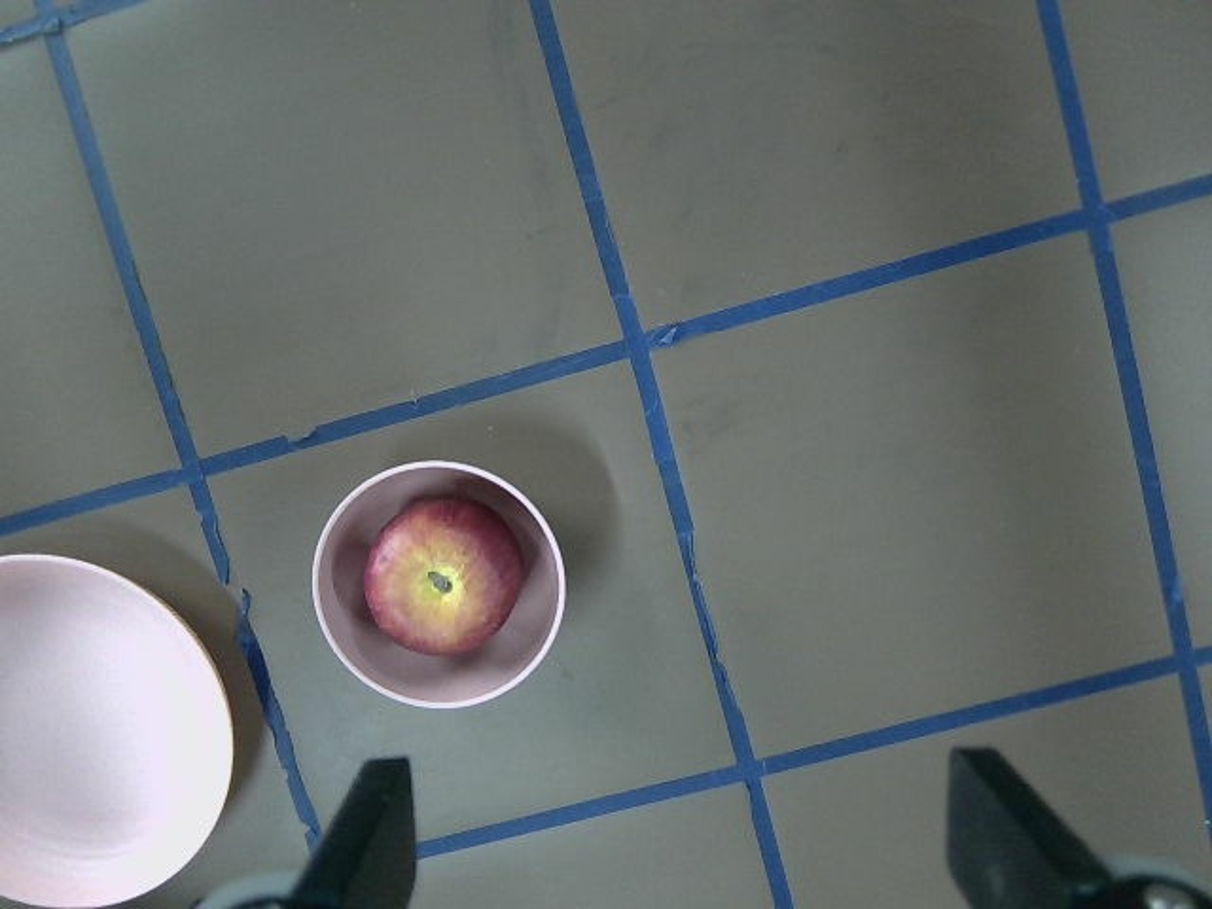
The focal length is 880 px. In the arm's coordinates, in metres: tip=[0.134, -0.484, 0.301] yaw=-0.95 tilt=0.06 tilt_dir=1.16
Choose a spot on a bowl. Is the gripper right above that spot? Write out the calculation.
Bowl: at (464, 680)
Going straight down, the gripper lands at: (657, 537)
Gap right in the image ≈ -0.099 m
Gap up in the image ≈ -0.066 m
Image right, in the arm's axes = (cos(yaw), sin(yaw)) = (cos(-0.95), sin(-0.95)) = (0.582, -0.813)
Image up, in the arm's axes = (-sin(yaw), cos(yaw)) = (0.813, 0.582)
Move = gap right · image right + gap up · image up = -0.099 · (0.582, -0.813) + (-0.066) · (0.813, 0.582) = (-0.111, 0.042) m
New position = tip + move = (0.134, -0.484) + (-0.111, 0.042) = (0.023, -0.442) m
Distance to move = √((-0.111)² + 0.042²) = 0.119 m
Lined up (within 0.02 m)? 0.119 ≥ 0.02, so no
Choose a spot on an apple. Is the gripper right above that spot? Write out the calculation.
Apple: at (444, 576)
Going straight down, the gripper lands at: (657, 537)
Gap right in the image ≈ -0.100 m
Gap up in the image ≈ -0.007 m
Image right, in the arm's axes = (cos(yaw), sin(yaw)) = (cos(-0.95), sin(-0.95)) = (0.582, -0.813)
Image up, in the arm's axes = (-sin(yaw), cos(yaw)) = (0.813, 0.582)
Move = gap right · image right + gap up · image up = -0.100 · (0.582, -0.813) + (-0.007) · (0.813, 0.582) = (-0.064, 0.077) m
New position = tip + move = (0.134, -0.484) + (-0.064, 0.077) = (0.070, -0.407) m
Distance to move = √((-0.064)² + 0.077²) = 0.100 m
Lined up (within 0.02 m)? 0.100 ≥ 0.02, so no
